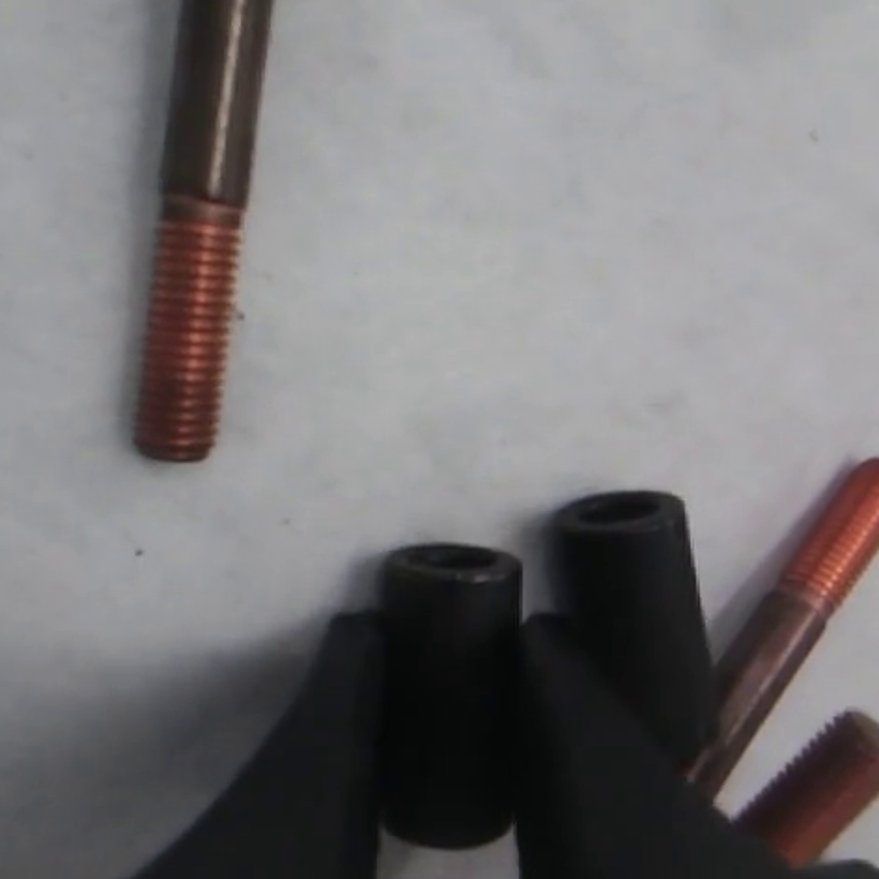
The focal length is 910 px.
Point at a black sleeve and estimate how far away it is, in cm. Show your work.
Location: (448, 700)
Edge pixels: (449, 544), (449, 848)
Span in the image = 848 - 544 = 304 px
Actual span ≈ 3.5 cm
Depth = focal length · actual span / span in the image = 910 · 3.5 / 304 = 10.5 cm
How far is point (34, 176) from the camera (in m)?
0.099
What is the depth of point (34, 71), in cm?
9.8
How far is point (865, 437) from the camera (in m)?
0.148
